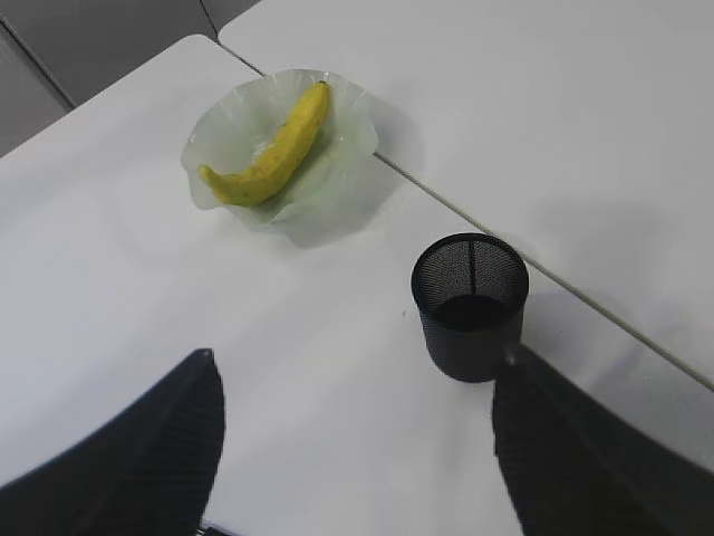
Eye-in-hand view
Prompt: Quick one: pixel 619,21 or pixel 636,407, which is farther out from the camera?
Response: Pixel 619,21

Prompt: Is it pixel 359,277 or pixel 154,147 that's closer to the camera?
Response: Pixel 359,277

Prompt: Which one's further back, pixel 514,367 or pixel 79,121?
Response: Pixel 79,121

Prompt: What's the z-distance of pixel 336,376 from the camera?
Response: About 0.49 m

